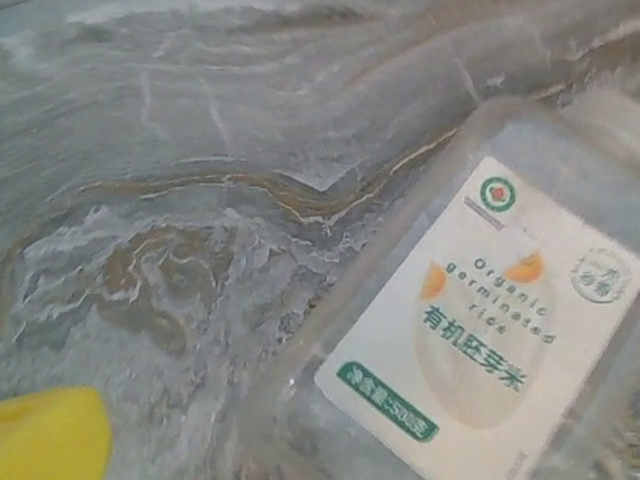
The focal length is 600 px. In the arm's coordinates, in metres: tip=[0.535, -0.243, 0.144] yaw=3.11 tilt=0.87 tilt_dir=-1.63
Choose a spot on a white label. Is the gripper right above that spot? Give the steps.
White label: pixel (491, 347)
Going straight down, the gripper lands at: (392, 439)
Error right in the image ≈ 0.027 m
Error up in the image ≈ 0.024 m
Image right, in the arm's axes = (cos(yaw), sin(yaw)) = (cos(3.11), sin(3.11)) = (-1.000, 0.032)
Image up, in the arm's axes = (-sin(yaw), cos(yaw)) = (-0.032, -1.000)
Move = error right × image right + error up × image up = 0.027 × (-1.000, 0.032) + 0.024 × (-0.032, -1.000) = (-0.028, -0.023) m
Goal = tip + move = (0.535, -0.243) + (-0.028, -0.023) = (0.507, -0.266) m
Length of the move = √((-0.028)² + (-0.023)²) = 0.036 m
Lined up (within 0.02 m)? 0.036 ≥ 0.02, so no
